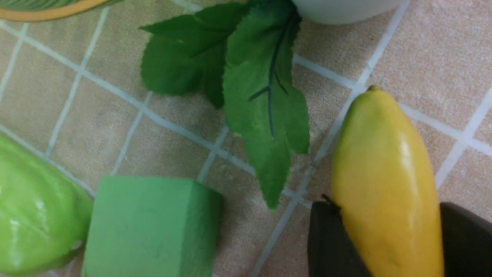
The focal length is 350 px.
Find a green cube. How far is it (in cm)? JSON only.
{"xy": [153, 227], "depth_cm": 10.7}
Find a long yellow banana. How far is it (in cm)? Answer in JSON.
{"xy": [388, 173], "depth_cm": 9.4}
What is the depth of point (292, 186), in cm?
12.9
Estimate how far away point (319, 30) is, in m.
0.126
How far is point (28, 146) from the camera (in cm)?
16.4
